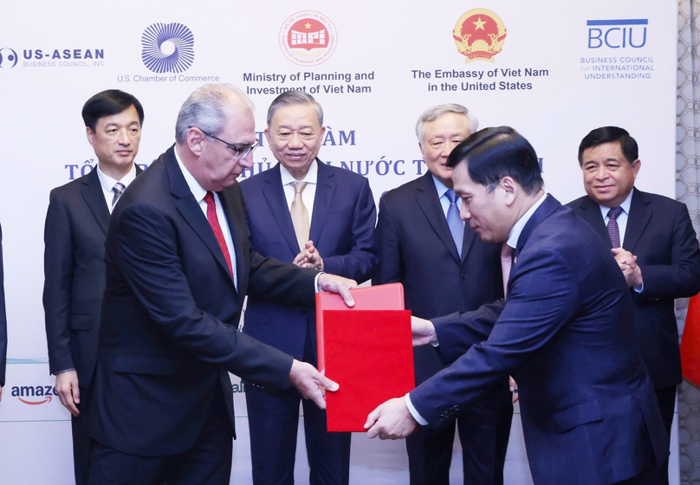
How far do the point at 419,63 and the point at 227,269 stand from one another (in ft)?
6.87

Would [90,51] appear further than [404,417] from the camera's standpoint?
Yes

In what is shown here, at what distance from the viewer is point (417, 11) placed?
3822mm

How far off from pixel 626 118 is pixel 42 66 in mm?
3141

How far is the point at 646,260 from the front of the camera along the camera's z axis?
10.4 ft

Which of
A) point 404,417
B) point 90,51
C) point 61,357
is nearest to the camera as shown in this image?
point 404,417

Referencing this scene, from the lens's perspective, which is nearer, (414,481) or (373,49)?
(414,481)

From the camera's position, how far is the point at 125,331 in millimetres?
2158

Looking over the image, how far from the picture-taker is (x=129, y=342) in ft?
7.07

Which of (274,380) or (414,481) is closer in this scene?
(274,380)

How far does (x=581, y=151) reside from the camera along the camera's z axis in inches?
132

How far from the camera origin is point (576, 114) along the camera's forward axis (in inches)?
152

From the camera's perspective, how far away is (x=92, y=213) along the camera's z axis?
118 inches

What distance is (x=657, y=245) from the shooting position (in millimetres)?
3184

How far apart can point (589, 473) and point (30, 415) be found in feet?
10.2

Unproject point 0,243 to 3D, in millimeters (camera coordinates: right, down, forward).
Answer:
(-1204, 4, 2461)

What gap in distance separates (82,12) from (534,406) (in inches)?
123

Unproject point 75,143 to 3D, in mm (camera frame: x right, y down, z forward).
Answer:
(-1476, -534, 3846)

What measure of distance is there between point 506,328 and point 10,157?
3.00 meters

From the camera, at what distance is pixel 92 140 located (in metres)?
3.22

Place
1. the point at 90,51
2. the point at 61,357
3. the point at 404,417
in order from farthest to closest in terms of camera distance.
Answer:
the point at 90,51, the point at 61,357, the point at 404,417

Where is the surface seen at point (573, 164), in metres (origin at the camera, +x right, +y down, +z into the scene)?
(1.21, -0.42, 3.85)

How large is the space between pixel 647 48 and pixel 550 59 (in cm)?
52
